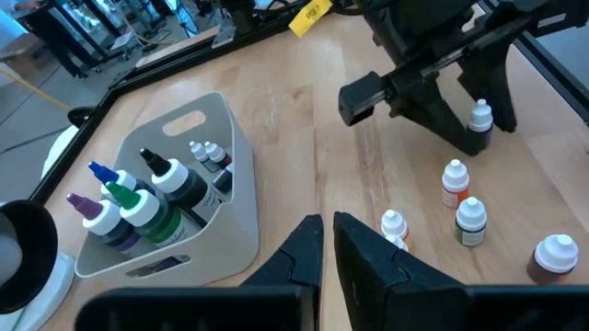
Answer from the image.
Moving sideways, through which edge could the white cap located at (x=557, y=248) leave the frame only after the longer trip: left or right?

left

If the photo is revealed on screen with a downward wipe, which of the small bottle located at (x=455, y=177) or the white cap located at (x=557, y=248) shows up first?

the small bottle

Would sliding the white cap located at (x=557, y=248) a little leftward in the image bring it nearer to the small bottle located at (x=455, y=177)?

yes

